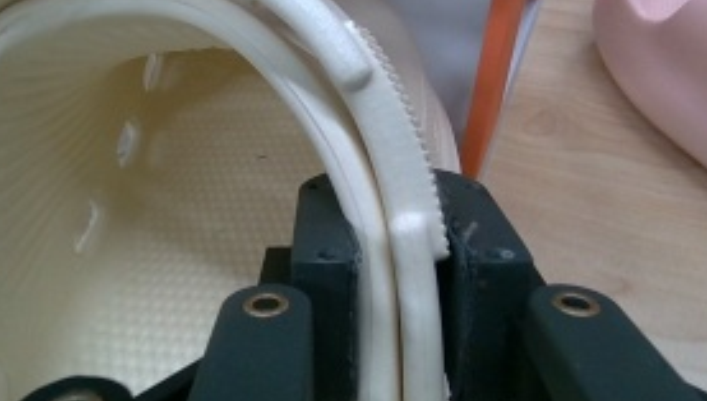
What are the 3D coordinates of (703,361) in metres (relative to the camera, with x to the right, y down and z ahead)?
(0.108, 0.050, 0.173)

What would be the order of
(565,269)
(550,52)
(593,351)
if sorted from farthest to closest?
(550,52), (565,269), (593,351)

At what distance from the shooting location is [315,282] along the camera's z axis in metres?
0.074

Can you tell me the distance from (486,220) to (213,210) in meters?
0.104

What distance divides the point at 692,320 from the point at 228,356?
0.172m

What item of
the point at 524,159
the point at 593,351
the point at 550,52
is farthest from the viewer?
the point at 550,52

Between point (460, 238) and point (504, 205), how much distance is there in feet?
0.449

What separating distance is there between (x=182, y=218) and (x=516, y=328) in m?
0.118

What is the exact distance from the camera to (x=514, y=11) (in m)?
0.182

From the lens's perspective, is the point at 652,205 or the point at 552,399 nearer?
the point at 552,399

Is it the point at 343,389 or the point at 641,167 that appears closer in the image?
the point at 343,389

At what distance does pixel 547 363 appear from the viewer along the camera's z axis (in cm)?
6.6

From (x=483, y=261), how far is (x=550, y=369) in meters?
0.016

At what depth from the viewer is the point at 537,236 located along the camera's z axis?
0.666ft

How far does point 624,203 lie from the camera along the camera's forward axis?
20.4cm

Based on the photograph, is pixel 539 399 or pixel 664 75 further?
pixel 664 75

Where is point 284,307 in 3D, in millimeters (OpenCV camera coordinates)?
(-9, 13, 69)

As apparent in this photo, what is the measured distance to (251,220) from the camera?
16.7 cm

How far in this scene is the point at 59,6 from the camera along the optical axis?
8.8 cm

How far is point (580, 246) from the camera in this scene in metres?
0.198

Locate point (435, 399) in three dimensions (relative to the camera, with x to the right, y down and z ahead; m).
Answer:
(0.012, 0.028, 0.080)

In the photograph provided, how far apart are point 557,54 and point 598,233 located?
0.291 ft

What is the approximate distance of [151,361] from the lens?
16.2 centimetres
